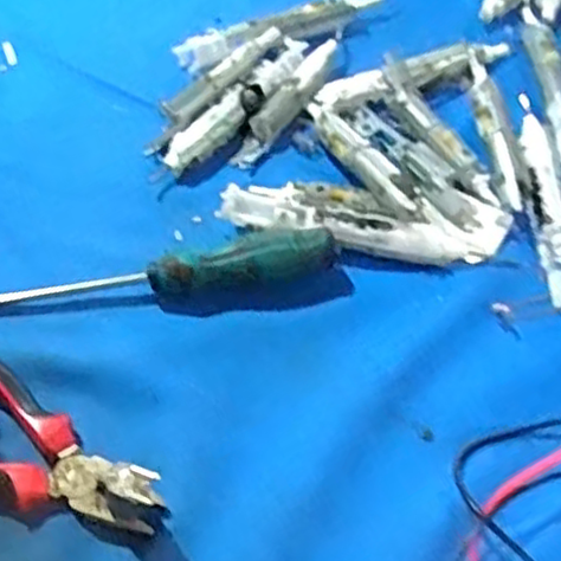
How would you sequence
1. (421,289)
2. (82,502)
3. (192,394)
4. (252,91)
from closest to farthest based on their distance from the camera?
(82,502) → (192,394) → (421,289) → (252,91)

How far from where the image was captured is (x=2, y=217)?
0.501 metres

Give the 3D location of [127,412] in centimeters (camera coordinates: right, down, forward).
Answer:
(-8.3, 7.2, 43.0)

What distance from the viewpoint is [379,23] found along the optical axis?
0.617m

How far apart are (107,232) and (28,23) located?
21.6 cm

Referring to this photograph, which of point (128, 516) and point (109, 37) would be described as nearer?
point (128, 516)

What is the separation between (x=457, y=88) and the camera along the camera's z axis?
23.24 inches

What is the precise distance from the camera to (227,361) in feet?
1.480

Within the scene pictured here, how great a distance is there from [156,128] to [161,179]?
3.9 centimetres

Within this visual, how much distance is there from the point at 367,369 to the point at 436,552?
0.330ft

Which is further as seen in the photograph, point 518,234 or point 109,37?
point 109,37

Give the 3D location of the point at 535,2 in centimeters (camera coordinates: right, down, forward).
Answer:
(18.8, -20.8, 63.1)

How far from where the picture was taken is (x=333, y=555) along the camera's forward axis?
403 millimetres

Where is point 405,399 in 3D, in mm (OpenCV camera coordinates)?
(67, 65, 453)

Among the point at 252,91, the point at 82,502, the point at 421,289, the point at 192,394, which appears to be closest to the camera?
the point at 82,502

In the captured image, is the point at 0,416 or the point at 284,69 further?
the point at 284,69

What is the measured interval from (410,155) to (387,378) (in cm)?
15.5

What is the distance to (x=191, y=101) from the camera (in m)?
0.535

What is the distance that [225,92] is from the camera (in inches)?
21.24

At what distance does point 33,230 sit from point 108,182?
0.058 meters

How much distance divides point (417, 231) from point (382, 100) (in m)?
0.119

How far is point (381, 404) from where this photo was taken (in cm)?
44.9

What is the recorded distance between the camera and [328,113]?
1.789 ft
